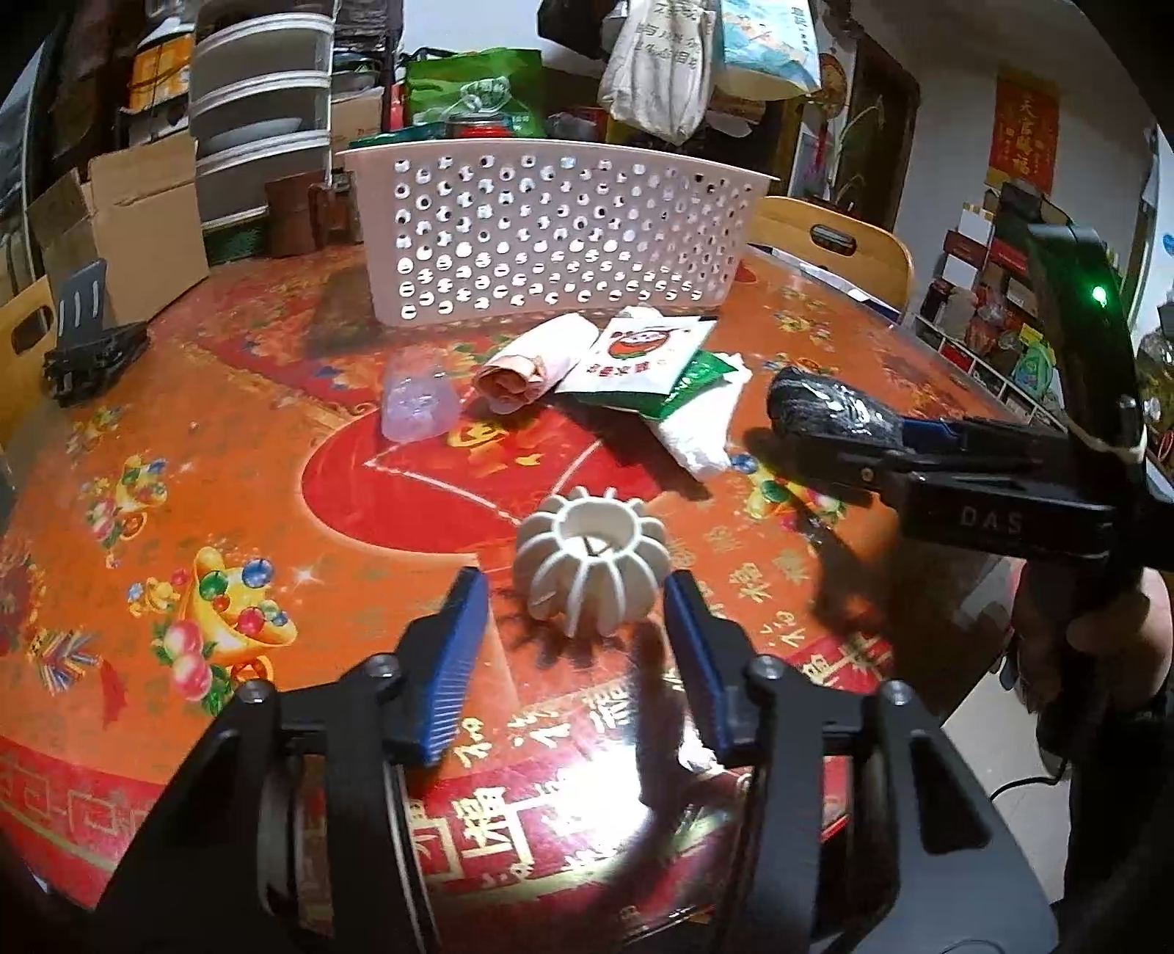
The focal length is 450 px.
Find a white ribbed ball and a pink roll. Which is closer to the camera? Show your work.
White ribbed ball: pixel (591, 569), depth ≈ 10.5 cm
Pink roll: pixel (533, 360), depth ≈ 18.7 cm
Depths: 10.5 < 18.7
Answer: white ribbed ball
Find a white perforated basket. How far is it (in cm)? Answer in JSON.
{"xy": [547, 228], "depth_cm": 23.6}
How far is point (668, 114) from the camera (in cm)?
73.6
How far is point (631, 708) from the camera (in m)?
0.11
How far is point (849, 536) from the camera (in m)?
0.16
